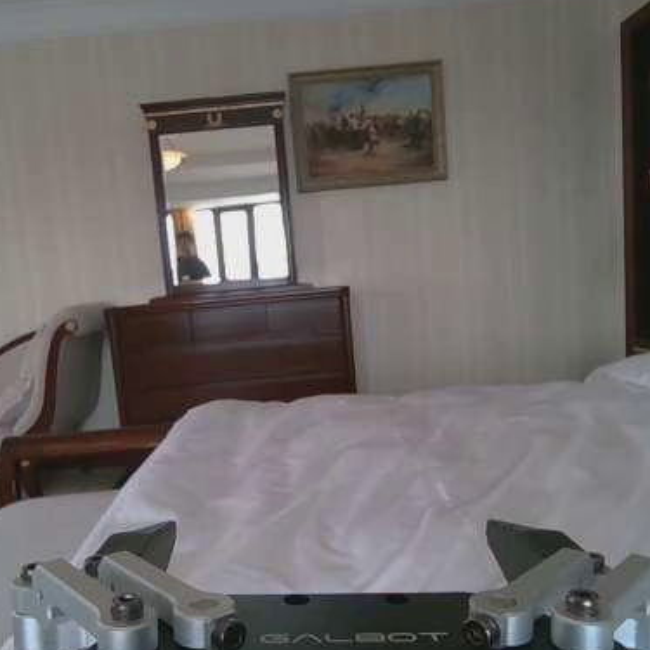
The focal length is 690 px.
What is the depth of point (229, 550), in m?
0.802
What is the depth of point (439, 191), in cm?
366.4
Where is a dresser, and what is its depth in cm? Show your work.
Pixel: (271, 344)
Edge pixels: (114, 365), (348, 336)
Span in the image = √((348 - 114)² + (365 - 336)²) = 236 px
Physical span ≈ 112.9 cm
Depth = focal length × physical span / span in the image = 690 × 112.9 / 236 = 330.1 cm
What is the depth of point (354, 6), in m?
3.511
